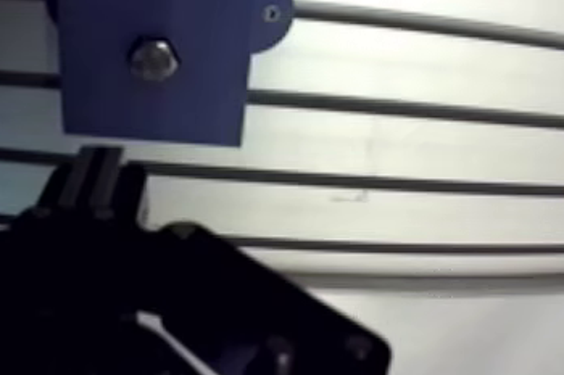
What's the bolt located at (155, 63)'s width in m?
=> ~0.018m
